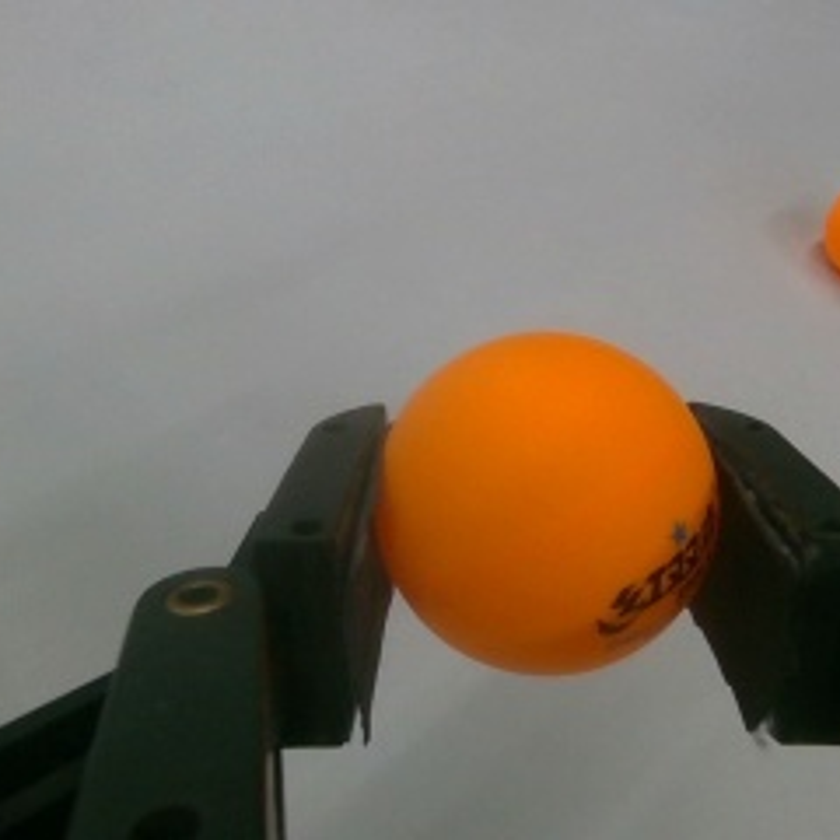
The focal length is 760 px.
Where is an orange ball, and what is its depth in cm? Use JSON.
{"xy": [547, 516], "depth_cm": 6.7}
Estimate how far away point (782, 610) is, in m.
0.063
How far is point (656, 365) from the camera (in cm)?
25.3
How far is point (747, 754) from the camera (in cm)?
18.8
